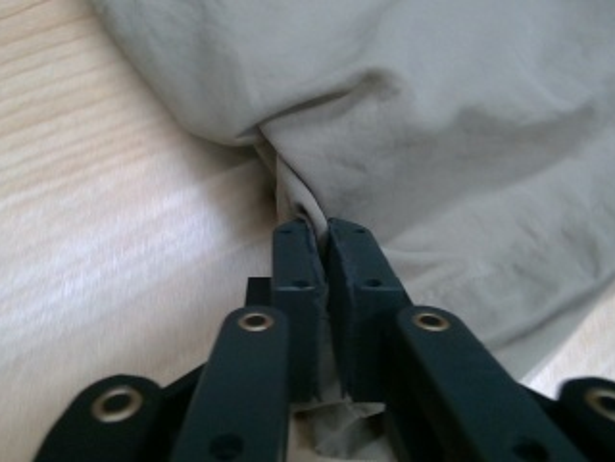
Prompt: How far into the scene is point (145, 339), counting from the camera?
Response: I'd say 104 millimeters.

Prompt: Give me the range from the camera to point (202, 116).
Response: Its depth is about 119 millimeters.

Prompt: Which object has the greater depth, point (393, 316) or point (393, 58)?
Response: I'd go with point (393, 58).

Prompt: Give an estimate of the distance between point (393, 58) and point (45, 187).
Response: Straight line: 115 millimeters.

